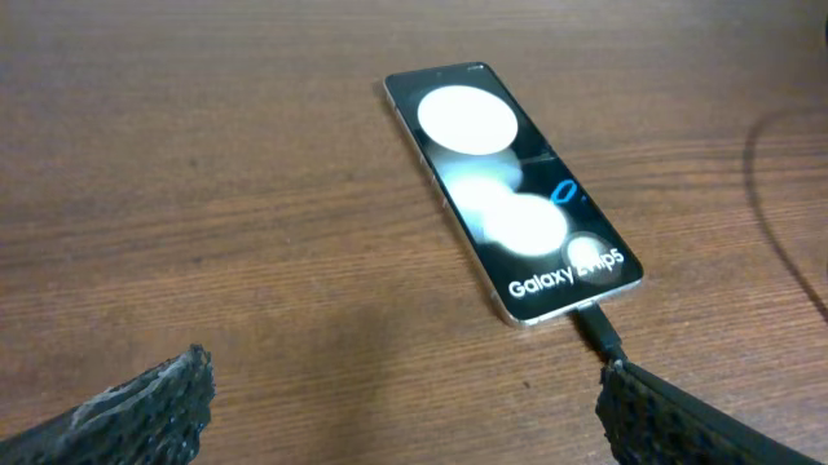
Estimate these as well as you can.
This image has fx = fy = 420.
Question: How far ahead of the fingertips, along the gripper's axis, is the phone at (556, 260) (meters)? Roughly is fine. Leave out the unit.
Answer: 0.09

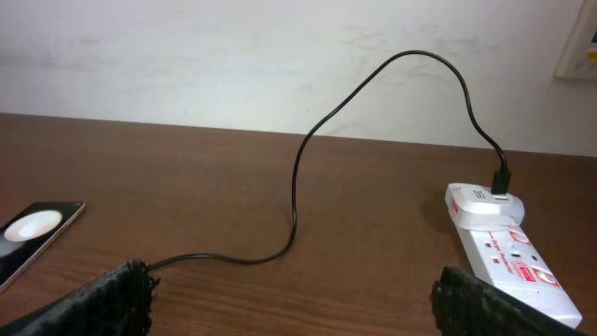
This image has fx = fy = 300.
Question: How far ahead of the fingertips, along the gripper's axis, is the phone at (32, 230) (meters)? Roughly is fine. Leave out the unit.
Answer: 0.22

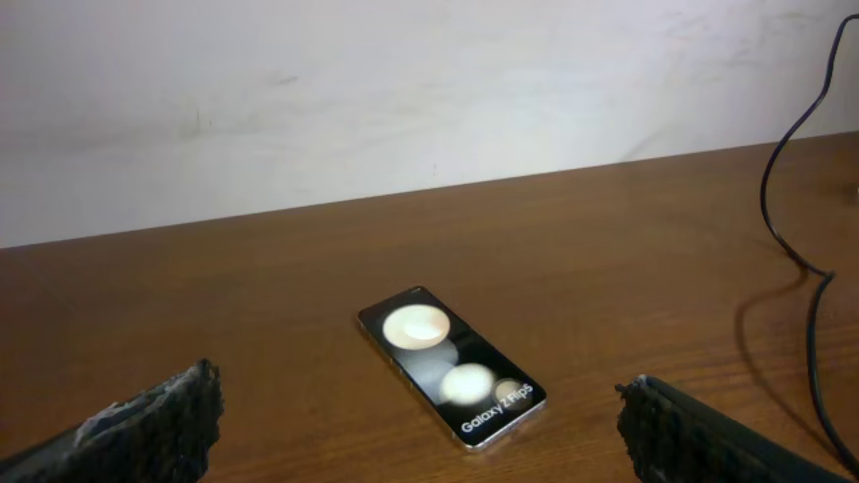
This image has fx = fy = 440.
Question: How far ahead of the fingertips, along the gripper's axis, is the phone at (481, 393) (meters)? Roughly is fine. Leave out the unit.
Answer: 0.16

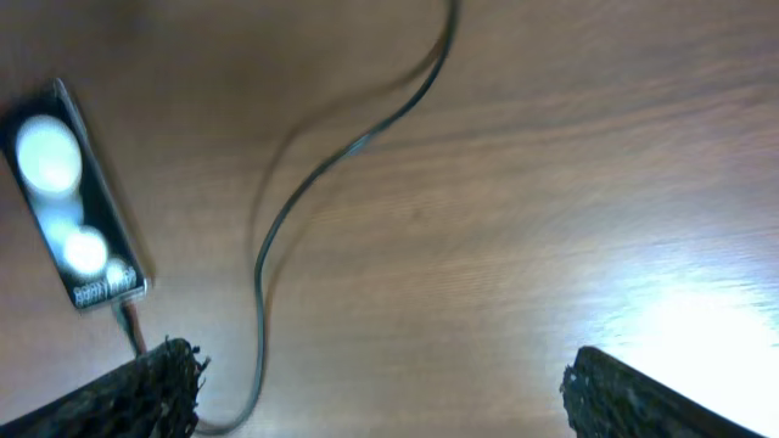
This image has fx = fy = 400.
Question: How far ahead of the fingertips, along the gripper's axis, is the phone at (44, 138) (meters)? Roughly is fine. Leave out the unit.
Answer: 0.22

